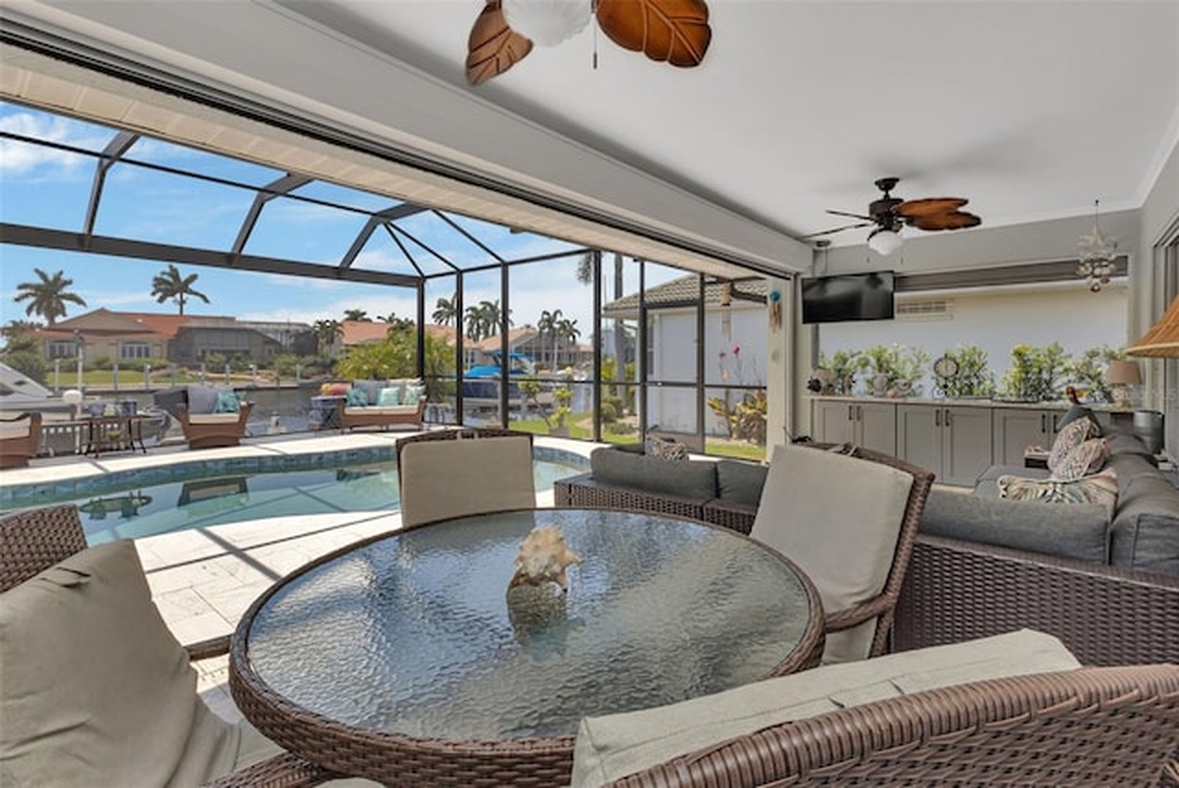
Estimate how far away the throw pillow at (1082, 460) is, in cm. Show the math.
Edges: (1050, 473), (1108, 450)
True size ≈ 30.0 cm
Size in pixels = √((1108 - 1050)² + (473 - 450)²) = 62 px
Focal length ≈ 560 px
Distance from the camera = focal length · true size / size in pixels = 560 · 30.0 / 62 = 271.0 cm
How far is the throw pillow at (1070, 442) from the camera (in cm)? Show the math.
Edges: (1047, 464), (1092, 422)
True size ≈ 38.0 cm
Size in pixels = √((1092 - 1047)² + (464 - 422)²) = 62 px
Distance from the camera = focal length · true size / size in pixels = 560 · 38.0 / 62 = 343.2 cm
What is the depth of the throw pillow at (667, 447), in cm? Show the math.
Edges: (646, 446), (688, 451)
True size ≈ 23.6 cm
Size in pixels = √((688 - 646)² + (451 - 446)²) = 42 px
Distance from the camera = focal length · true size / size in pixels = 560 · 23.6 / 42 = 314.7 cm
